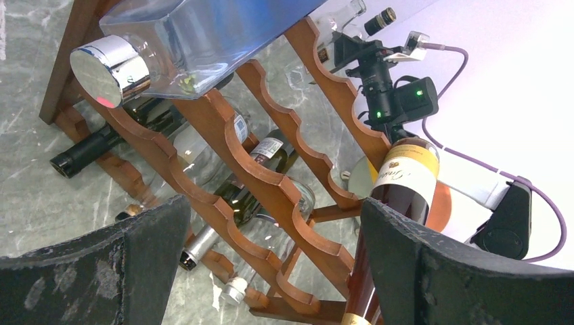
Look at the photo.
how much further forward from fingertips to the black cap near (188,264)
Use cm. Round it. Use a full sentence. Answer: Counting only the direction the gripper points, the black cap near (188,264) is ahead of the jaw tips by 6 centimetres.
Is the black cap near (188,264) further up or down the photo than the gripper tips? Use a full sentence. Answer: The black cap near (188,264) is further down in the photo.
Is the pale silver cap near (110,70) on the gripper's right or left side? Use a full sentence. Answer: From the hand's current position, the pale silver cap near (110,70) is to the left.
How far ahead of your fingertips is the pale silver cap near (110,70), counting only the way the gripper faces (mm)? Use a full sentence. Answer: The remaining forward travel before the fingers are even with the pale silver cap near (110,70) is 47 millimetres.
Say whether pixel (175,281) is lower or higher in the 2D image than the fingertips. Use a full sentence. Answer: Pixel (175,281) is lower in the 2D image.
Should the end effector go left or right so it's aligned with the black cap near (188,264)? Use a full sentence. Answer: The lateral correction needed for the black cap near (188,264) is to the left.
